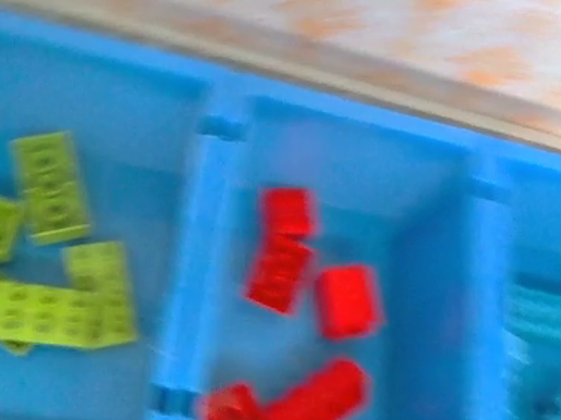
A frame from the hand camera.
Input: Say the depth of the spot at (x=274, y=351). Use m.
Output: Roughly 0.376 meters from the viewpoint.
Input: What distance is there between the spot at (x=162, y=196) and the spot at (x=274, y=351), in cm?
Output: approx 12.7 centimeters
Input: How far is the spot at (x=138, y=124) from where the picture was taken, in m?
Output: 0.355 meters.
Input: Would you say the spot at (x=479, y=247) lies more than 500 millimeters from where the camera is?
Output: no
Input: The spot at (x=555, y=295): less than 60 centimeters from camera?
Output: yes
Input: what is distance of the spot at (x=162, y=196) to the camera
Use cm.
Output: Somewhere near 39.8 centimeters.
